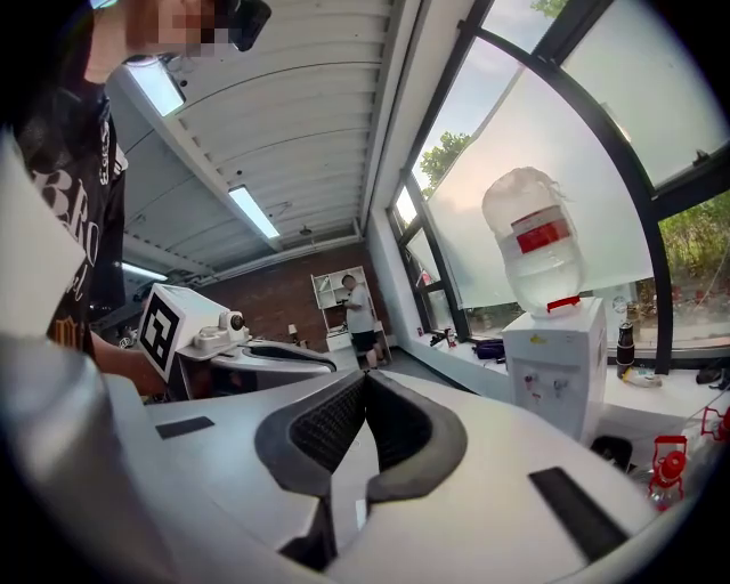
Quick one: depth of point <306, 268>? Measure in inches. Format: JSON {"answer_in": 140.2}
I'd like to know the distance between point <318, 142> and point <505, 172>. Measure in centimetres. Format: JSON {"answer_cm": 183.0}
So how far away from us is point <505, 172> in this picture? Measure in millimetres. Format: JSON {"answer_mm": 825}
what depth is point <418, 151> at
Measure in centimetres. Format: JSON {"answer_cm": 159.9}
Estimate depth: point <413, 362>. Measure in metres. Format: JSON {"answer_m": 2.519}
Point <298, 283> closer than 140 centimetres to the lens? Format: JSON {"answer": false}
